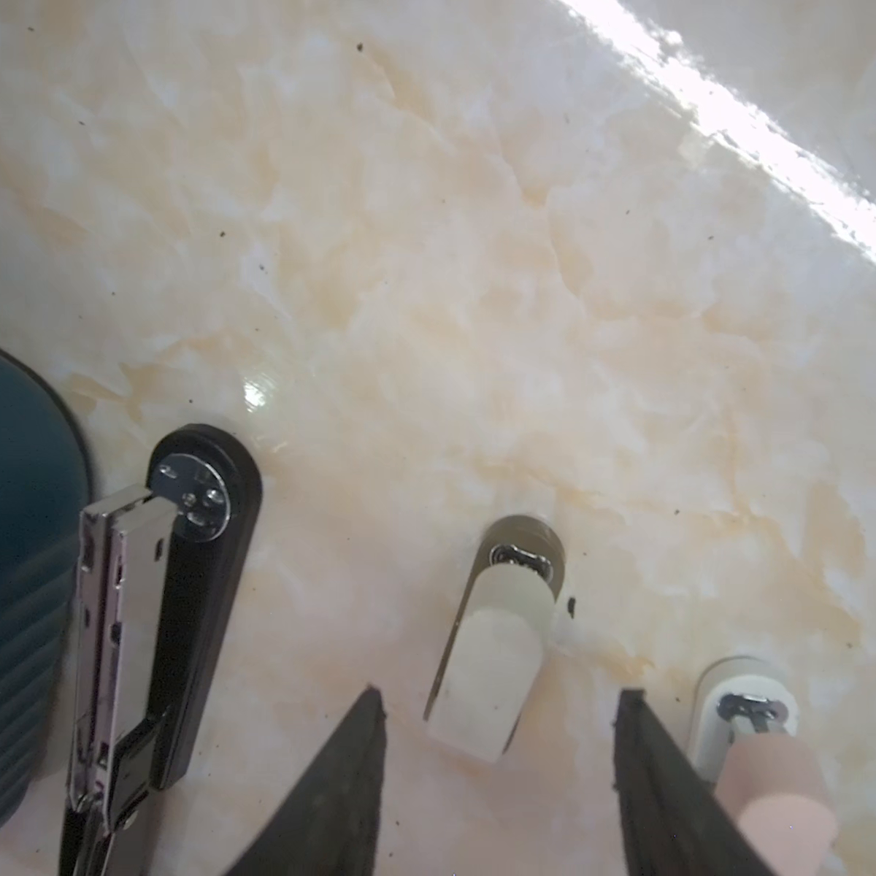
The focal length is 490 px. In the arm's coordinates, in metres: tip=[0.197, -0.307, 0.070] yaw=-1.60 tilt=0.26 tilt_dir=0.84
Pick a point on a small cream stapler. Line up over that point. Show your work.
Small cream stapler: pixel (498, 637)
Going straight down, the gripper lands at: (513, 628)
Gap right in the image ~ -0.004 m
Gap up in the image ~ -0.003 m
Image right, in the arm's axes = (cos(yaw), sin(yaw)) = (cos(-1.60), sin(-1.60)) = (-0.029, -1.000)
Image up, in the arm's axes = (-sin(yaw), cos(yaw)) = (1.000, -0.029)
Move = gap right * image right + gap up * image up = -0.004 * (-0.029, -1.000) + (-0.003) * (1.000, -0.029) = (-0.003, 0.004) m
Target = tip + move = (0.197, -0.307) + (-0.003, 0.004) = (0.194, -0.303) m
Length of the move = sqrt((-0.003)**2 + 0.004**2) = 0.005 m
Lined up already (within 0.02 m)? 0.005 < 0.02, so yes
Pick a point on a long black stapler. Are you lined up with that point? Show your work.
Long black stapler: pixel (195, 606)
Going straight down, the gripper lands at: (513, 628)
Gap right in the image ~ -0.116 m
Gap up in the image ~ -0.027 m (measured parallel to the ground, though from here the point appears above the landing spot)
Image right, in the arm's axes = (cos(yaw), sin(yaw)) = (cos(-1.60), sin(-1.60)) = (-0.029, -1.000)
Image up, in the arm's axes = (-sin(yaw), cos(yaw)) = (1.000, -0.029)
Move = gap right * image right + gap up * image up = -0.116 * (-0.029, -1.000) + (-0.027) * (1.000, -0.029) = (-0.024, 0.117) m
Target = tip + move = (0.197, -0.307) + (-0.024, 0.117) = (0.173, -0.190) m
Length of the move = sqrt((-0.024)**2 + 0.117**2) = 0.119 m
Lined up (within 0.02 m)? 0.119 >= 0.02, so no
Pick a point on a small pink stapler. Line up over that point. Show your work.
Small pink stapler: pixel (762, 743)
Going straight down, the gripper lands at: (513, 628)
Gap right in the image ~ 0.064 m
Gap up in the image ~ -0.031 m
Image right, in the arm's axes = (cos(yaw), sin(yaw)) = (cos(-1.60), sin(-1.60)) = (-0.029, -1.000)
Image up, in the arm's axes = (-sin(yaw), cos(yaw)) = (1.000, -0.029)
Move = gap right * image right + gap up * image up = 0.064 * (-0.029, -1.000) + (-0.031) * (1.000, -0.029) = (-0.033, -0.063) m
Target = tip + move = (0.197, -0.307) + (-0.033, -0.063) = (0.164, -0.370) m
Length of the move = sqrt((-0.033)**2 + (-0.063)**2) = 0.071 m
Lined up already (within 0.02 m)? 0.071 >= 0.02, so no
